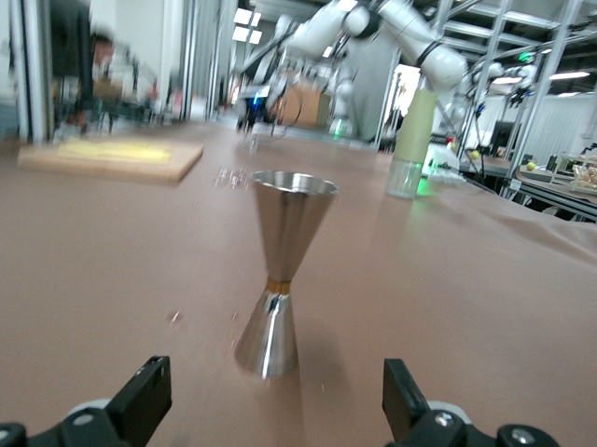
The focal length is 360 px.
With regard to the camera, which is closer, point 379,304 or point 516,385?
point 516,385

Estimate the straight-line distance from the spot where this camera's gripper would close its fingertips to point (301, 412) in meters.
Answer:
0.047

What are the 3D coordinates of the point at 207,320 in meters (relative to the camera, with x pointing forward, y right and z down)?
(0.255, -0.066, 0.066)

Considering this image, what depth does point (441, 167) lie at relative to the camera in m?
1.225

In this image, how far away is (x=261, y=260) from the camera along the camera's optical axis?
368 millimetres

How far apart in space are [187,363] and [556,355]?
0.938ft

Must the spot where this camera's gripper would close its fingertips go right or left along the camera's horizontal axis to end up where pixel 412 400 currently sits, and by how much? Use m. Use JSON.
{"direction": "right", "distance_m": 0.046}

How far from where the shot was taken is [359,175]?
1020 mm

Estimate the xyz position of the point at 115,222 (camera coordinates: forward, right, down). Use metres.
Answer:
(0.395, -0.205, -0.006)

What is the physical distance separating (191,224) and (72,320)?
0.211 meters

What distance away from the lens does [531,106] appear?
1886 millimetres

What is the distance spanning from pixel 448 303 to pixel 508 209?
71.9cm

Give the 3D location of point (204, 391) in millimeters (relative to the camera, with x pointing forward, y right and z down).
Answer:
(194, -52, 89)

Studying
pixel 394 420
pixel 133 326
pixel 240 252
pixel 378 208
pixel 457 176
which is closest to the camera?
pixel 394 420

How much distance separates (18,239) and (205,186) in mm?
313

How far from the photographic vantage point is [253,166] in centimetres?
87.3

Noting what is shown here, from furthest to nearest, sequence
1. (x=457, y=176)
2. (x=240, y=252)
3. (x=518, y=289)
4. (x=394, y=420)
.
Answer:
(x=457, y=176) > (x=518, y=289) > (x=240, y=252) > (x=394, y=420)

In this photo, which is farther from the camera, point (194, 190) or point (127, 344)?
point (194, 190)

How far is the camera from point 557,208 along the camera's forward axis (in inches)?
63.78

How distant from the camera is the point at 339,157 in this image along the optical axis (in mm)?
1368

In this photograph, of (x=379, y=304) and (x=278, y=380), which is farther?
(x=379, y=304)

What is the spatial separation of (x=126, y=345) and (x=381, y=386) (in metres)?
0.157

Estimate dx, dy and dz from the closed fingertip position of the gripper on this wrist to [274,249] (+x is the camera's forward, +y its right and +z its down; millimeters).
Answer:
(36, -5, -50)

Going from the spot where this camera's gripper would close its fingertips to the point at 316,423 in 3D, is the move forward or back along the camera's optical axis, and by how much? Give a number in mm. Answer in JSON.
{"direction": "forward", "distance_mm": 22}

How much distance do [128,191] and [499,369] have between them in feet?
1.600

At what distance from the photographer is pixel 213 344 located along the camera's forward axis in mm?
232

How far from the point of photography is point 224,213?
19.24 inches
